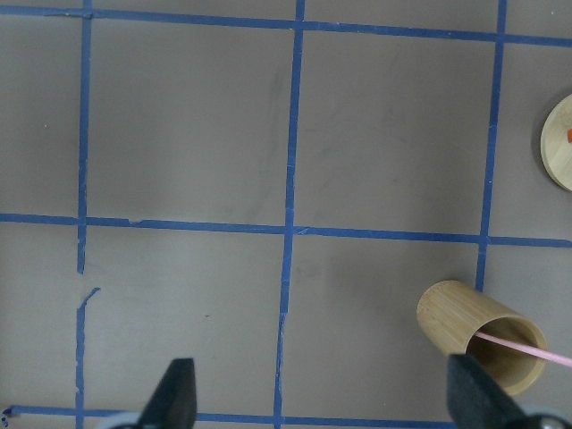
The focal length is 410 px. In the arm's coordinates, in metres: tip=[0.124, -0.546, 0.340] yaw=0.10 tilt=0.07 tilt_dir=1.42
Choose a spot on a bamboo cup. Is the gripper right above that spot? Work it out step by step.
Bamboo cup: at (453, 310)
Where the gripper would land: (294, 255)
Gap right in the image: about 0.164 m
Gap up in the image: about -0.053 m
Image right, in the arm's axes = (cos(yaw), sin(yaw)) = (cos(0.10), sin(0.10)) = (0.995, 0.100)
Image up, in the arm's axes = (-sin(yaw), cos(yaw)) = (-0.100, 0.995)
Move = gap right * image right + gap up * image up = 0.164 * (0.995, 0.100) + (-0.053) * (-0.100, 0.995) = (0.168, -0.036) m
New position = tip + move = (0.124, -0.546) + (0.168, -0.036) = (0.292, -0.582) m
Distance to move = sqrt(0.168^2 + (-0.036)^2) = 0.172 m
Lined up (within 0.02 m)? 0.172 >= 0.02, so no
